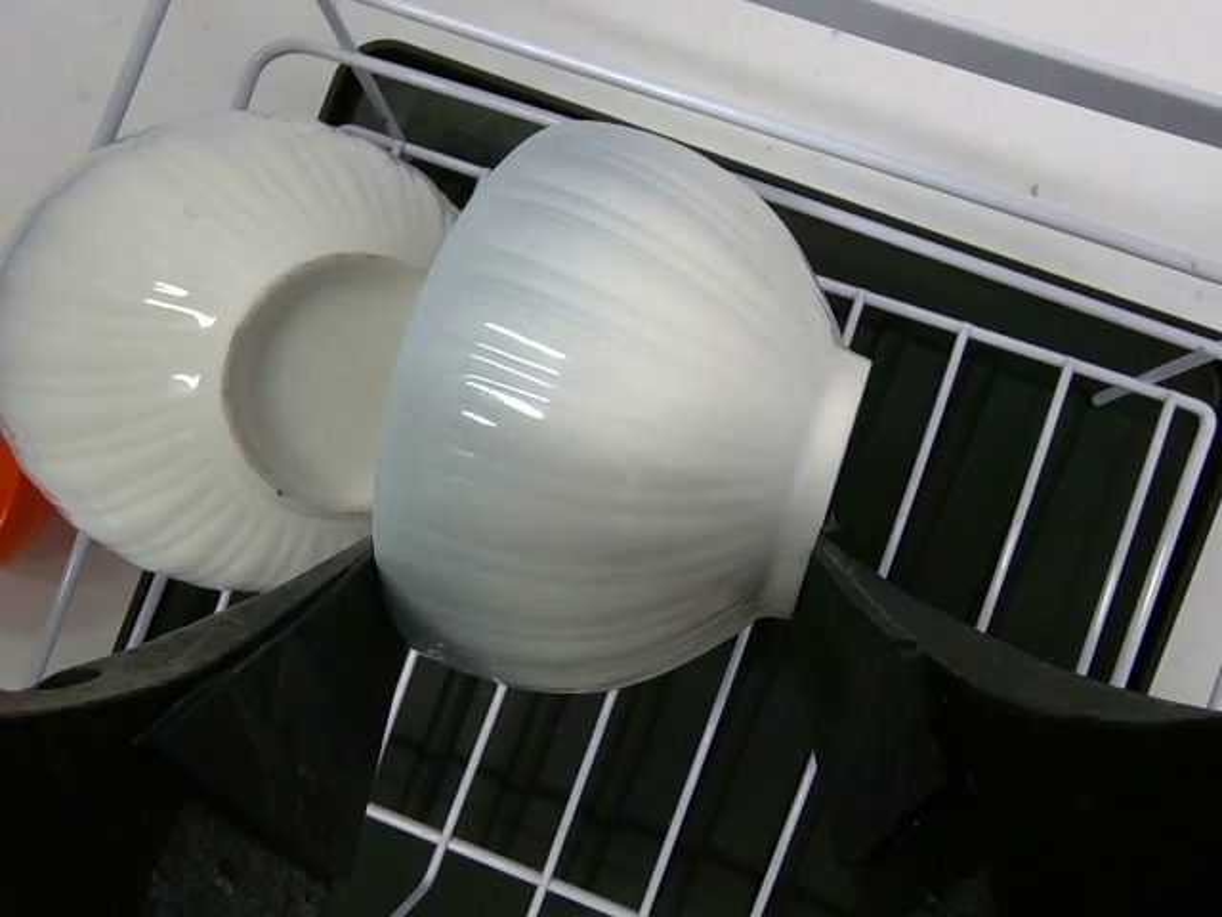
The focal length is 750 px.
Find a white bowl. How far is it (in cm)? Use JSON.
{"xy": [210, 287], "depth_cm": 13.6}
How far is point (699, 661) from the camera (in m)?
0.218
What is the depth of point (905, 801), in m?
0.084
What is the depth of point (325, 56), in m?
0.198
